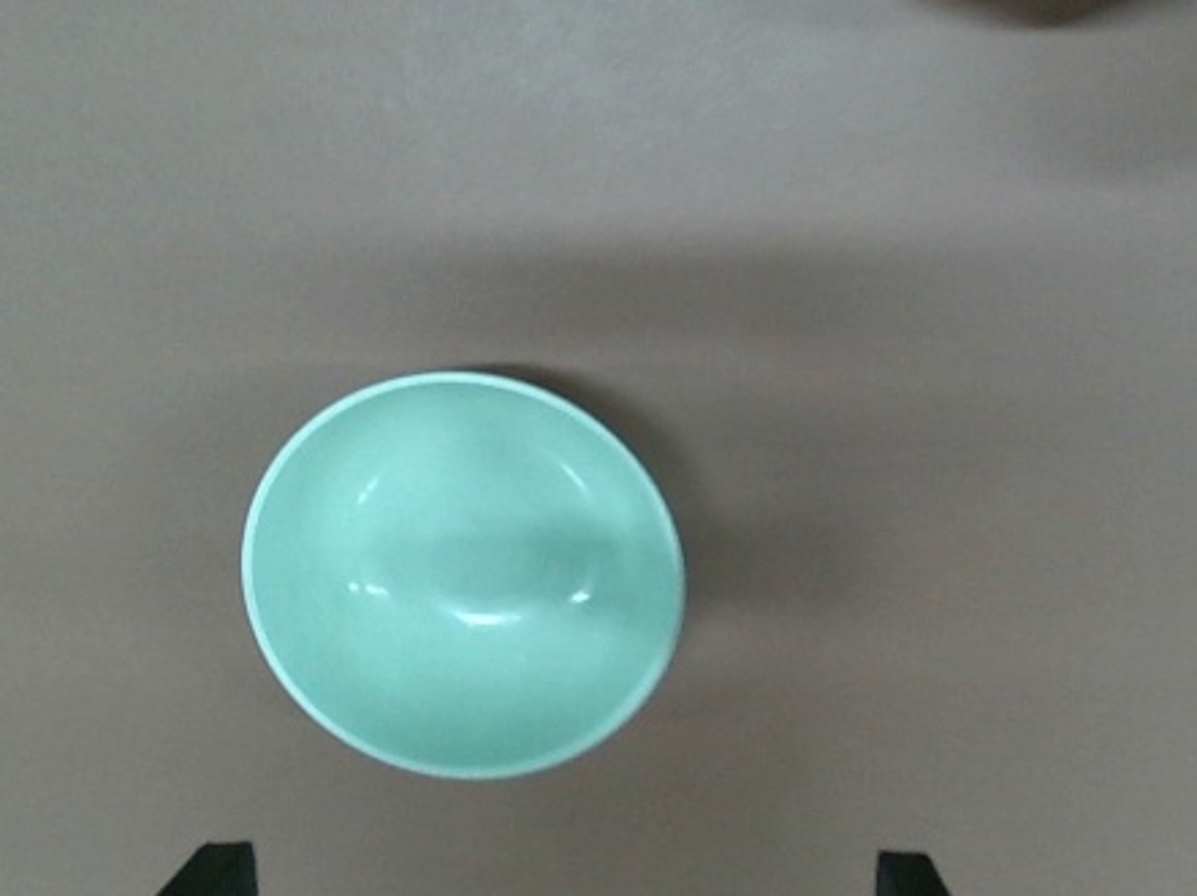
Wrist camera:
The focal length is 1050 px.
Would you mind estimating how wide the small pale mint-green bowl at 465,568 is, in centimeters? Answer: 13.6 cm
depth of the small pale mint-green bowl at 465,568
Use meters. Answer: 0.368 m
